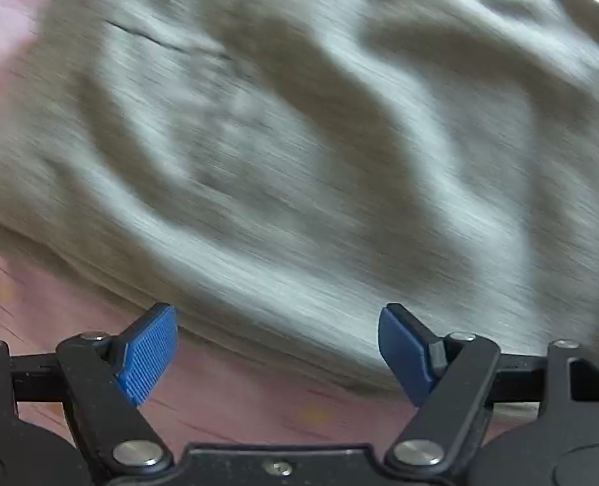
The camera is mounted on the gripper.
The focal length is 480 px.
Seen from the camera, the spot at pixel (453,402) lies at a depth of 0.078 m.
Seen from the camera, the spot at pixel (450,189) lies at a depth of 0.208 m.
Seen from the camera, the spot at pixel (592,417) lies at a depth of 0.066 m.
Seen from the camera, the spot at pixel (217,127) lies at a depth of 0.201 m.
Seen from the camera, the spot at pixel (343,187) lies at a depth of 0.202 m.
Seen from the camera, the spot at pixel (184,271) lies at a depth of 0.189 m.
